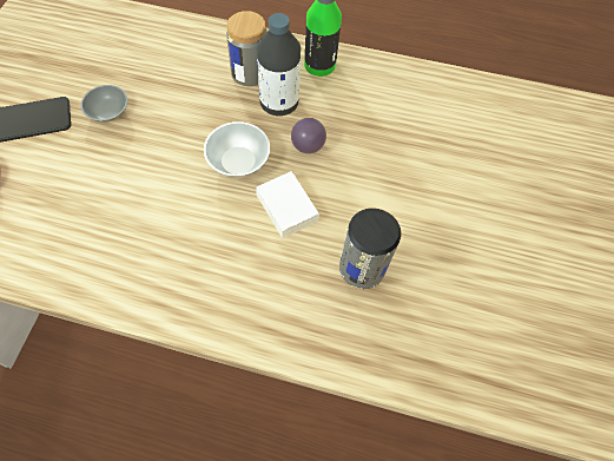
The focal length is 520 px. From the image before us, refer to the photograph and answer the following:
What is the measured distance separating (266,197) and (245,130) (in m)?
0.130

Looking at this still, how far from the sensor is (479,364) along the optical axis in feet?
2.306

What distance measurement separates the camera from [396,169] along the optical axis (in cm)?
84.1

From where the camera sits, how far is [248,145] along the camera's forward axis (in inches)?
33.17

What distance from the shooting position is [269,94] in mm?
840

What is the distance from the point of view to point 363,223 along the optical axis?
2.146ft

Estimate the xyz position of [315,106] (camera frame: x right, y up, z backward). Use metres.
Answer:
(0.014, 0.212, -0.894)

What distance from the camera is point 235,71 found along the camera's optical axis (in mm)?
880

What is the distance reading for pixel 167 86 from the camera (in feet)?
2.959

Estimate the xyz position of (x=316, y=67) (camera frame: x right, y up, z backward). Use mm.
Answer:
(17, 284, -909)

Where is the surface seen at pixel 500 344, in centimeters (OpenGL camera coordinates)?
(26.0, -15.3, -71.7)

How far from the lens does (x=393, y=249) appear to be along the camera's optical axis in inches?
25.33

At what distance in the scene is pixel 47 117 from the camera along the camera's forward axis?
85.1 centimetres

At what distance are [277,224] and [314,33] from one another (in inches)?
12.85
